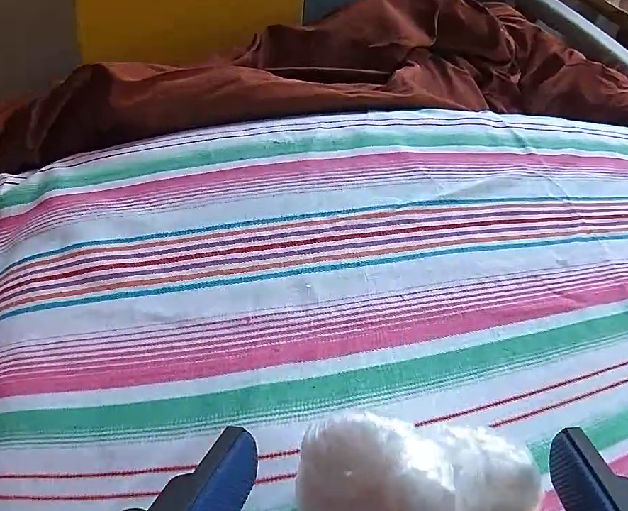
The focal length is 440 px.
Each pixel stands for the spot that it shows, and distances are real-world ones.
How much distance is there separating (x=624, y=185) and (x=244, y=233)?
0.785ft

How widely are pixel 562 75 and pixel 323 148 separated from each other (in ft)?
1.21

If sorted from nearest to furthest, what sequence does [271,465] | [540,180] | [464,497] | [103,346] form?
[464,497]
[271,465]
[103,346]
[540,180]

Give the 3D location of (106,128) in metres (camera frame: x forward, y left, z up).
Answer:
(0.237, 0.128, 0.079)

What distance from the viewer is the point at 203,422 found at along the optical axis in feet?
0.45

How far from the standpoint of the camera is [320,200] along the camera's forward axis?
20.6 cm

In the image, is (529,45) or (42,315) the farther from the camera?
(529,45)

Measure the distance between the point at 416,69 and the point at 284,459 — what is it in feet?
0.98

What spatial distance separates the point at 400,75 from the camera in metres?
0.30

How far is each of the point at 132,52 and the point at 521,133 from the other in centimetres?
64.3

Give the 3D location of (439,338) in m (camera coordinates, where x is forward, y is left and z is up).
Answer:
(0.161, -0.048, -0.032)

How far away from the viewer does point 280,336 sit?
0.16 metres

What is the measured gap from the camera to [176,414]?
0.14 m

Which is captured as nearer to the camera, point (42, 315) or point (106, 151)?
point (42, 315)

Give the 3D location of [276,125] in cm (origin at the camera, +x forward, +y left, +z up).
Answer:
(25.0, 2.4, 7.7)

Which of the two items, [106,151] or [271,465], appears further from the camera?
[106,151]

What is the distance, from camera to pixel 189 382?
14.7 centimetres

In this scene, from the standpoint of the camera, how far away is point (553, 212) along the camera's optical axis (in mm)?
211

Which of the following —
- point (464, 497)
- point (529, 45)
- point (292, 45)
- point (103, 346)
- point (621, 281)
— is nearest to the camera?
point (464, 497)

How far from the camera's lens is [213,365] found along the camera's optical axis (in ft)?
0.50

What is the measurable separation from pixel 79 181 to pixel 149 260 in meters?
0.08

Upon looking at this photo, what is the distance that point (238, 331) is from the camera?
161mm

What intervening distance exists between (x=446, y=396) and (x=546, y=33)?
1.663ft
